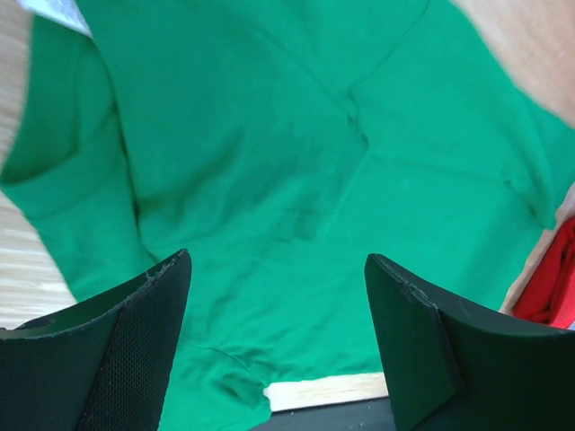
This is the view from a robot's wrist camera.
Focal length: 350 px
**If I wanted my jaws lined up with the green cloth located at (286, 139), how far would I slide sideways?**
right by 0.3 centimeters

**Give the along-axis distance from the fingertip plane to the green cloth.**
11.1 centimeters

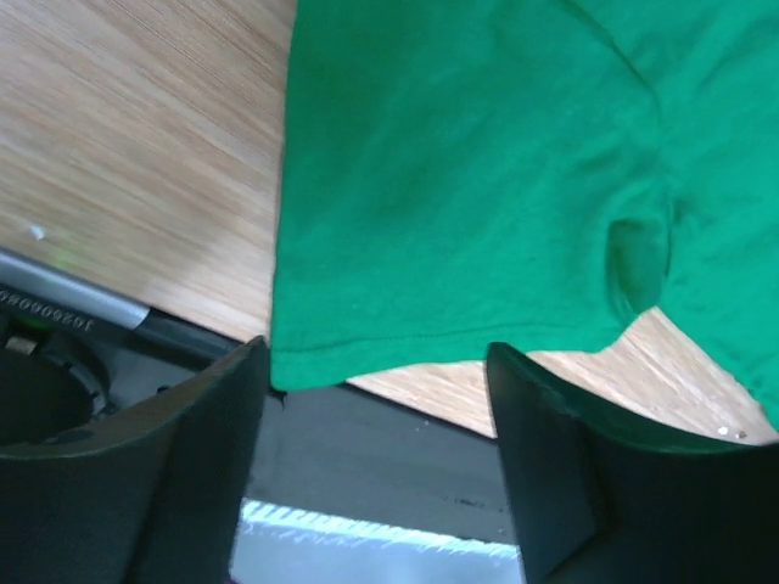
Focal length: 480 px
**If I wanted my jaws lined up with the green cloth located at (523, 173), how far would I slide sideways?**
right by 5.0 centimeters

**Give the along-axis distance from the fingertip plane to the green cloth.**
5.5 centimeters

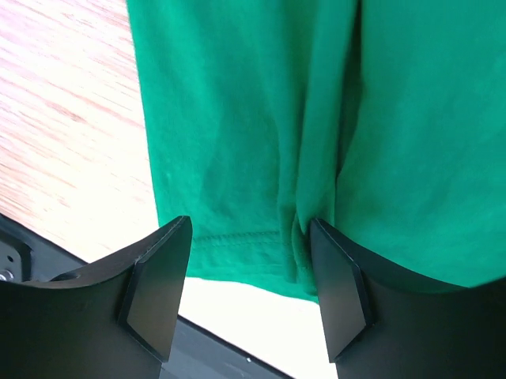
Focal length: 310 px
**If I wanted my jaws lined up with the green cloth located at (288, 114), how far would I slide sideways?**
right by 1.8 centimeters

**Give the along-axis distance from the fingertip plane to the green cloth.**
3.1 centimeters

